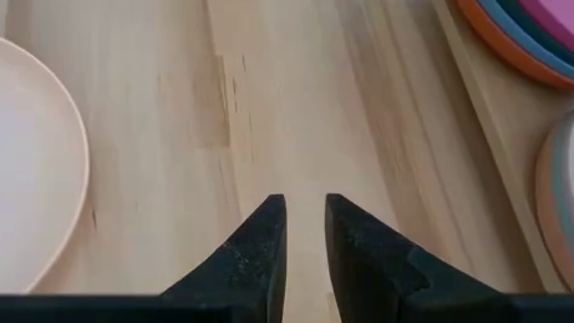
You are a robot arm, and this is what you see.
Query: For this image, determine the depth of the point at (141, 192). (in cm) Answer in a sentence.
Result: The distance between the lens and the point at (141, 192) is 25.1 cm.
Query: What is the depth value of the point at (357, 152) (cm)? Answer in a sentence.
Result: Seen from the camera, the point at (357, 152) lies at a depth of 31.0 cm.
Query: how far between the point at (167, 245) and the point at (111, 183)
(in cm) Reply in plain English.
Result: Straight-line distance, the point at (167, 245) to the point at (111, 183): 5.1 cm.
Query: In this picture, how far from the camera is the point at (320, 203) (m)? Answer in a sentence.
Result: The distance from the camera to the point at (320, 203) is 0.287 m.
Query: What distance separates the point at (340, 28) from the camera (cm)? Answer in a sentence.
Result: Along the camera's viewing axis, the point at (340, 28) is 34.5 cm out.
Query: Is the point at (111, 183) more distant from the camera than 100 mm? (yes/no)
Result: Yes
